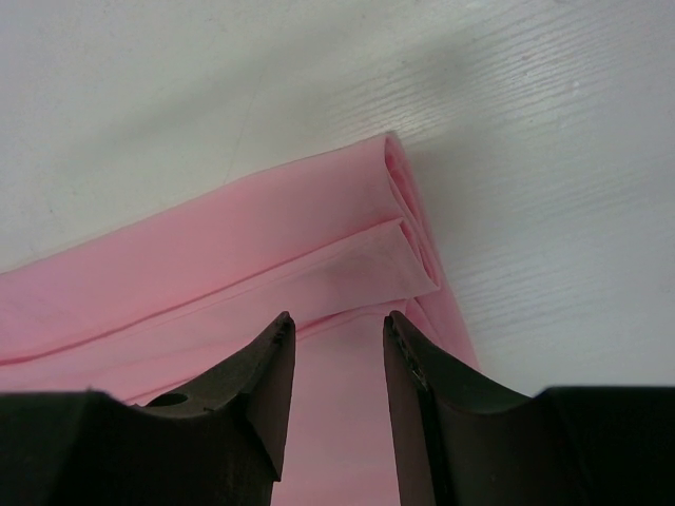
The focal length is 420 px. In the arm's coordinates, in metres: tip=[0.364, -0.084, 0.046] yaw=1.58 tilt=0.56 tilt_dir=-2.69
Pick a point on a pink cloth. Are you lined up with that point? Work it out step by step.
Pink cloth: pixel (320, 237)
Going straight down, the gripper lands at: (367, 268)
Error right in the picture ≈ -0.024 m
Error up in the picture ≈ 0.013 m
Picture right, in the arm's axes = (cos(yaw), sin(yaw)) = (cos(1.58), sin(1.58)) = (-0.009, 1.000)
Picture up, in the arm's axes = (-sin(yaw), cos(yaw)) = (-1.000, -0.009)
Move = error right × picture right + error up × picture up = -0.024 × (-0.009, 1.000) + 0.013 × (-1.000, -0.009) = (-0.013, -0.024) m
Goal = tip + move = (0.364, -0.084) + (-0.013, -0.024) = (0.351, -0.108) m
Distance to move = √((-0.013)² + (-0.024)²) = 0.027 m
Lined up (within 0.02 m)? 0.027 ≥ 0.02, so no
